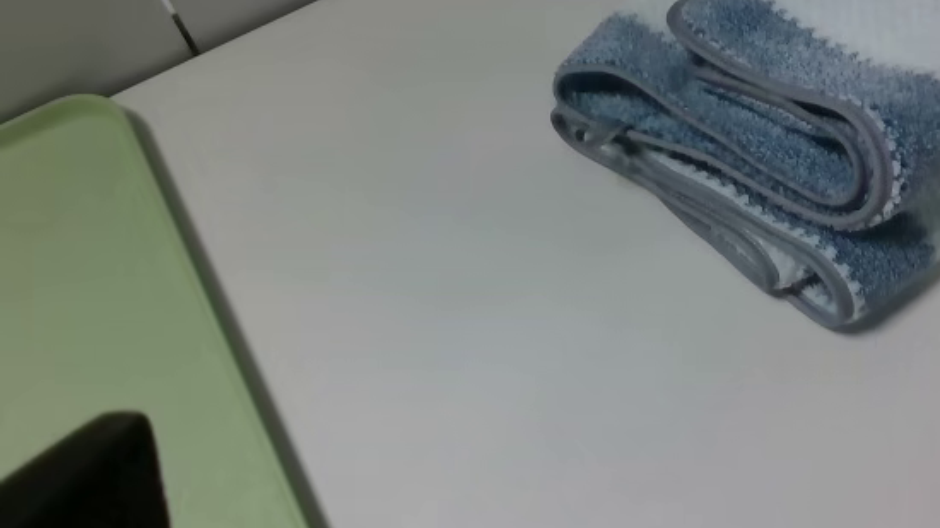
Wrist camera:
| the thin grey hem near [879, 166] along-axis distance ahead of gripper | 29 cm |
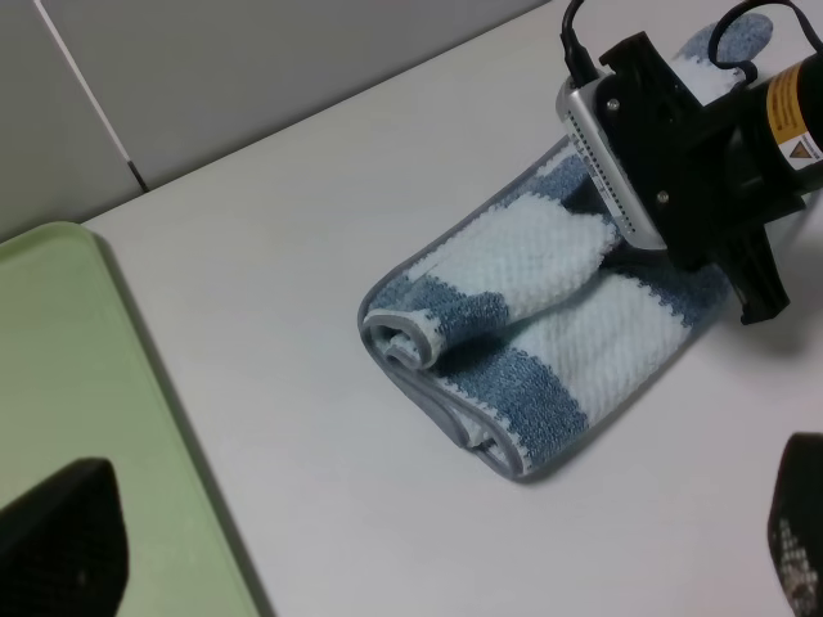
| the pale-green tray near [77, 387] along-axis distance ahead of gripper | 34 cm |
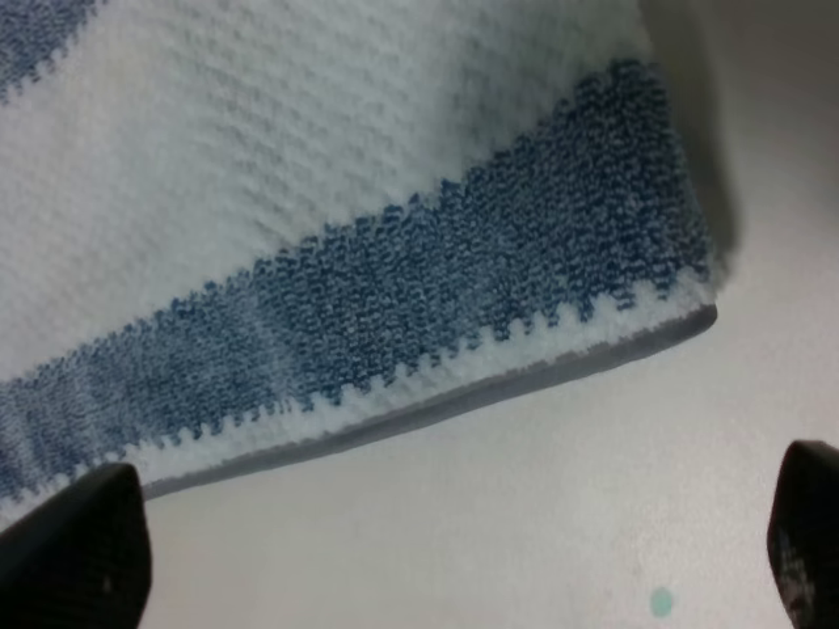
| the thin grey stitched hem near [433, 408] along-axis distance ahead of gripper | 9 cm |
